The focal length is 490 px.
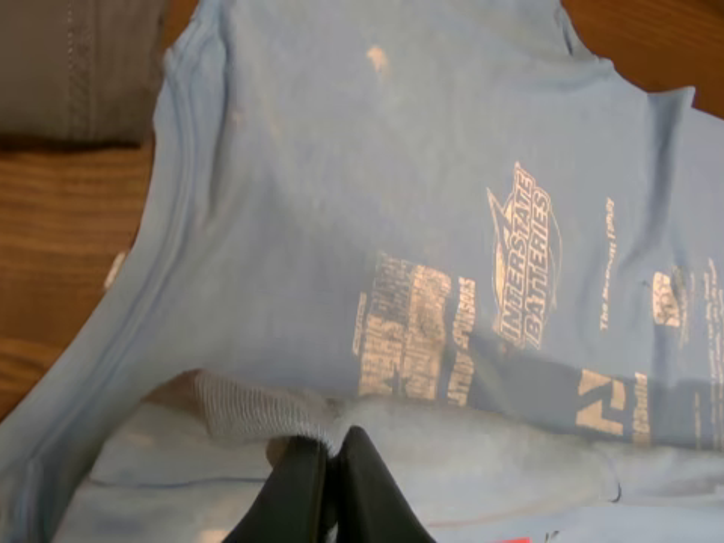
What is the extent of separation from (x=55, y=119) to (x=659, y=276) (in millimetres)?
402

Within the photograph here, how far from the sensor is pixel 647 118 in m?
0.402

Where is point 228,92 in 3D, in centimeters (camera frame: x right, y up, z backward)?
(-7.3, 9.8, -26.5)

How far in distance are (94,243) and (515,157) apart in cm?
26.8

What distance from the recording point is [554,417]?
316 mm

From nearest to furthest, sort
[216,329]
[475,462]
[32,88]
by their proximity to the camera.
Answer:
[32,88]
[216,329]
[475,462]

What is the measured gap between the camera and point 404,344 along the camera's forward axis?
0.282 meters

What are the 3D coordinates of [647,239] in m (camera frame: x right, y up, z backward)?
(0.216, 0.025, -0.381)

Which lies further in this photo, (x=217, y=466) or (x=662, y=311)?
(x=662, y=311)

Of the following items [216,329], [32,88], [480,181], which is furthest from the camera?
[480,181]

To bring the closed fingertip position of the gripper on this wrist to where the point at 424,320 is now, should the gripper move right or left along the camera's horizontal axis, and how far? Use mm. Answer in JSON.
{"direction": "right", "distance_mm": 42}

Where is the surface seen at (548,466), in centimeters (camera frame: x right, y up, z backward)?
(11.0, -11.6, -29.6)

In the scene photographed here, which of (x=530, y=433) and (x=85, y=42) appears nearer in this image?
(x=85, y=42)

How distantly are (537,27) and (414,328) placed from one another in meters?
0.254

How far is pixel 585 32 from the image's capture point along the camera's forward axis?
39.7 centimetres

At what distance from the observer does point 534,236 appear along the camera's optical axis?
337 mm

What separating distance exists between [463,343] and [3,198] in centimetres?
25.1

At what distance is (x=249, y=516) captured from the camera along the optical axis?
5.9cm

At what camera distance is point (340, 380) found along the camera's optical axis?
26.2 cm

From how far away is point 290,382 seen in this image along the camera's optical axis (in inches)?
9.84

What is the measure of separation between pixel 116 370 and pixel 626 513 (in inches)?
12.53

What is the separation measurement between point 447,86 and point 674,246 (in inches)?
8.78

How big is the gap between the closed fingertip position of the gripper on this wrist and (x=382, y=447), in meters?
0.172

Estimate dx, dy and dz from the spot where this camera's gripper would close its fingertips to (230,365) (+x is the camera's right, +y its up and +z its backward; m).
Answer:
(-0.059, -0.013, -0.144)

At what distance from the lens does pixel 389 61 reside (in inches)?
12.36

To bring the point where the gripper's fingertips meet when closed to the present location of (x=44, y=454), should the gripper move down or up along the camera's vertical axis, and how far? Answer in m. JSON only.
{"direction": "down", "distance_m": 0.044}

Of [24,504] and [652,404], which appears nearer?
[24,504]
